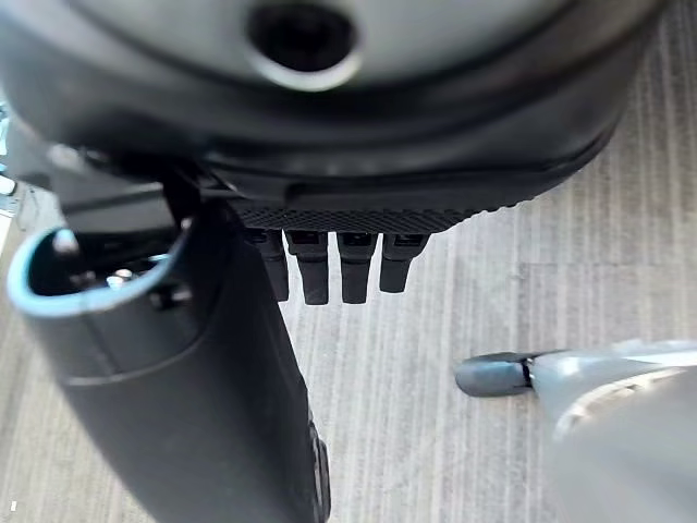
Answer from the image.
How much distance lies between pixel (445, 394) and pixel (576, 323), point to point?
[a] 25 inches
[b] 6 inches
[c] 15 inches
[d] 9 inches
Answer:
[d] 9 inches
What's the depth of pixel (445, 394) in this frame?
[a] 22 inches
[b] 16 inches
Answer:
[a] 22 inches
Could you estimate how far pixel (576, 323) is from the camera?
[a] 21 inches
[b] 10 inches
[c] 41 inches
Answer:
[a] 21 inches
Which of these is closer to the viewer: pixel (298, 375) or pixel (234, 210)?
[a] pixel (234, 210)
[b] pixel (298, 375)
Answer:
[a] pixel (234, 210)
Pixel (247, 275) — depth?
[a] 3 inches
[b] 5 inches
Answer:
[a] 3 inches
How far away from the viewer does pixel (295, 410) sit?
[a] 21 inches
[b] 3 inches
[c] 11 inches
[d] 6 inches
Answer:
[b] 3 inches
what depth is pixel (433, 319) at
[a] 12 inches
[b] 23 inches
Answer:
[b] 23 inches
